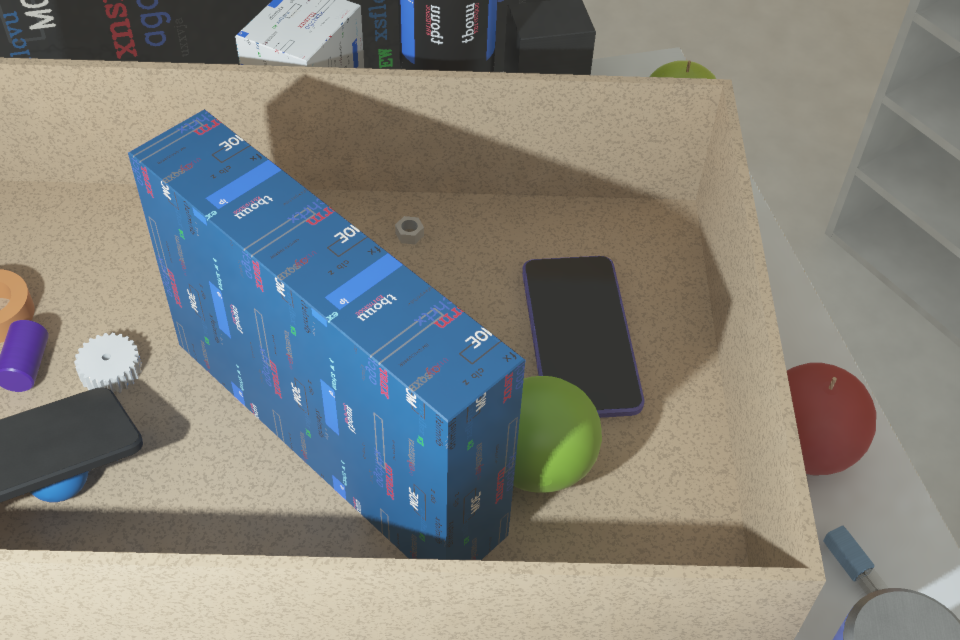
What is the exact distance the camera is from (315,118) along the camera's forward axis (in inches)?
35.29

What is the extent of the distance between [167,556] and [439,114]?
1.344 feet

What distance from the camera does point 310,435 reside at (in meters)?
0.75

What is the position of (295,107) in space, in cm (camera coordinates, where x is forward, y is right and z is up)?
(88.8, -13.7, 15.7)

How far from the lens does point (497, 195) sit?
0.95 meters

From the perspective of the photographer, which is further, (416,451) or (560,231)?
(560,231)

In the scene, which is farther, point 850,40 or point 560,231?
point 850,40

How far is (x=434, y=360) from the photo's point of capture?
61.6cm

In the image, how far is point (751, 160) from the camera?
227.1 cm

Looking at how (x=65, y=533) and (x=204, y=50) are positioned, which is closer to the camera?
(x=65, y=533)

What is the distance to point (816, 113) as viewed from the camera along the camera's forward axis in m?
2.36

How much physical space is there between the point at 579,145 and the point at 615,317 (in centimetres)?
14.1

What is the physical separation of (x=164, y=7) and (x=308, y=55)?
1.524 ft

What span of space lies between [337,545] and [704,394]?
275 millimetres

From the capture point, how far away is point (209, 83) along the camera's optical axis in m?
0.87

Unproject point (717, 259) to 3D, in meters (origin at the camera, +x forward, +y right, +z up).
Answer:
(0.871, 0.173, 0.044)

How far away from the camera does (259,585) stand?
63.1cm
